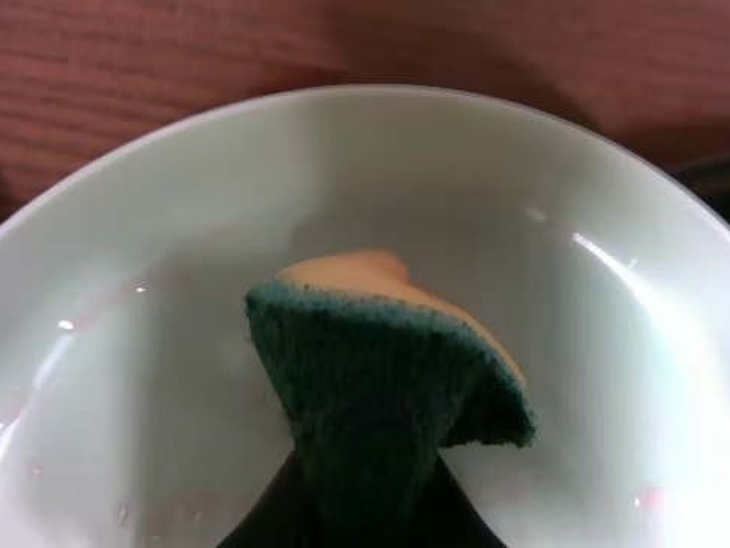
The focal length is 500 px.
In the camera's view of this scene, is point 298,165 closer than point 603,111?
Yes

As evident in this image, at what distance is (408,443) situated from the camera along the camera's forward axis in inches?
2.62

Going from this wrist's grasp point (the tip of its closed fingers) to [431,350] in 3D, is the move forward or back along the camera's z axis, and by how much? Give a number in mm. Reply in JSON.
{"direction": "back", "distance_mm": 31}

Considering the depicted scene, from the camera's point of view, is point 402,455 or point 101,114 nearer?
point 402,455

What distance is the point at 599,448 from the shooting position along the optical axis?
110 mm

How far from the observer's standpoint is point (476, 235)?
0.360 ft

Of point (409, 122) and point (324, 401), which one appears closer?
point (324, 401)

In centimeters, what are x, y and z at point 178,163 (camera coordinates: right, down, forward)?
(-3.8, -2.3, 10.1)

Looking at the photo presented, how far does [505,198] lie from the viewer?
0.106 metres

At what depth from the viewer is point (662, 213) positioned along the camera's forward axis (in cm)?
9.9

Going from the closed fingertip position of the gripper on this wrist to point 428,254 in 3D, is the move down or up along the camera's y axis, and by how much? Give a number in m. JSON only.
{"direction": "up", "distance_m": 0.038}

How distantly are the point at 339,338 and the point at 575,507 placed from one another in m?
0.082

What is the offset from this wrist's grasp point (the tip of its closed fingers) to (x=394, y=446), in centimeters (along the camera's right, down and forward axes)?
(0.5, -1.1, -3.0)

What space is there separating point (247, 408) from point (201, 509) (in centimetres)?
2.6

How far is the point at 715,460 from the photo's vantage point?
10.7 centimetres

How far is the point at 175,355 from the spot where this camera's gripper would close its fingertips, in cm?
4.8

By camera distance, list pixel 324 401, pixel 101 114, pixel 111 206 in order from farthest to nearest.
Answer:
pixel 101 114 → pixel 111 206 → pixel 324 401

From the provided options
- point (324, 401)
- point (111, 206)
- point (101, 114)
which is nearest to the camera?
point (324, 401)

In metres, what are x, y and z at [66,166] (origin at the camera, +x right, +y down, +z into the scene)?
(-0.075, -0.027, 0.122)

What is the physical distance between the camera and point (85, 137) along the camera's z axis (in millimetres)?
123

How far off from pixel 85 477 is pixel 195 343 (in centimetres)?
3.8

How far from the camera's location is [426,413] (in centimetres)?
6.6

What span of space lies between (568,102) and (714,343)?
0.073 m

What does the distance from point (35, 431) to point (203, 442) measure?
0.117ft

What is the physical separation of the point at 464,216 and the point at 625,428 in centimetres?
5.9

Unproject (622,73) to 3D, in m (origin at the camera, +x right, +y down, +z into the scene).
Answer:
(0.073, -0.057, 0.140)

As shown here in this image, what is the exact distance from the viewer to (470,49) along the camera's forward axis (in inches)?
5.33
